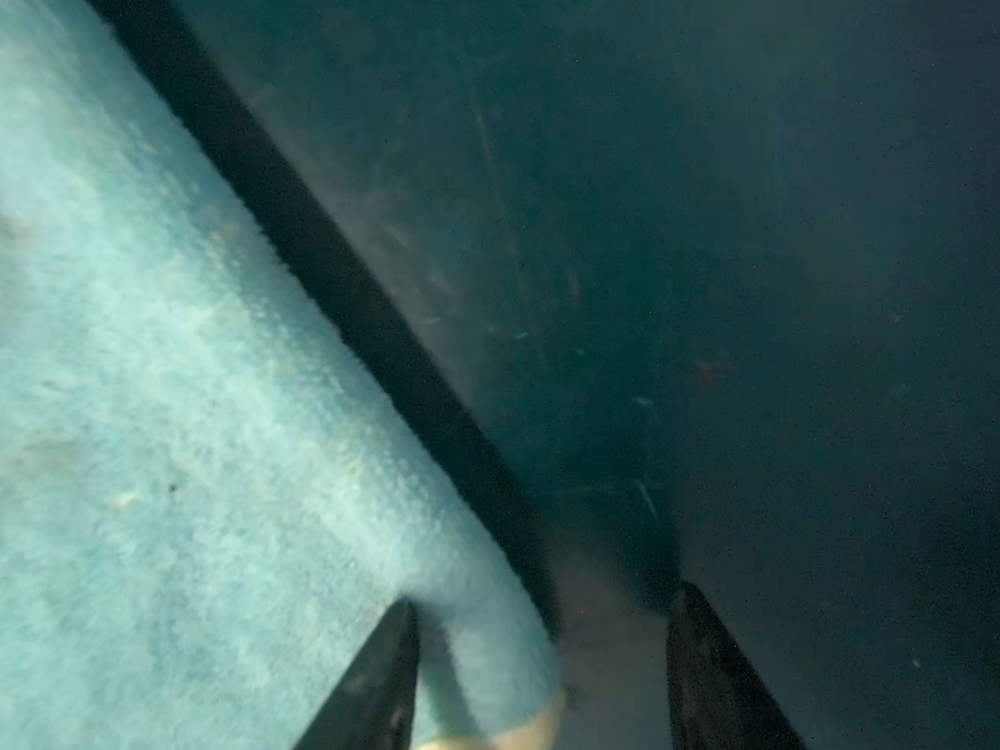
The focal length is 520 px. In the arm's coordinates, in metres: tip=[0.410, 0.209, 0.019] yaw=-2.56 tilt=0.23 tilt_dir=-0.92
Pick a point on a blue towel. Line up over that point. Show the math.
Blue towel: at (113, 503)
Spot straight below the gripper: (514, 628)
Gap right in the image ≈ -0.066 m
Gap up in the image ≈ 0.025 m
Image right, in the arm's axes = (cos(yaw), sin(yaw)) = (cos(-2.56), sin(-2.56)) = (-0.836, -0.549)
Image up, in the arm's axes = (-sin(yaw), cos(yaw)) = (0.549, -0.836)
Move = gap right × image right + gap up × image up = -0.066 × (-0.836, -0.549) + 0.025 × (0.549, -0.836) = (0.069, 0.015) m
Goal = tip + move = (0.410, 0.209) + (0.069, 0.015) = (0.479, 0.224) m
Distance to move = √(0.069² + 0.015²) = 0.071 m
Lined up already (within 0.02 m)? 0.071 ≥ 0.02, so no
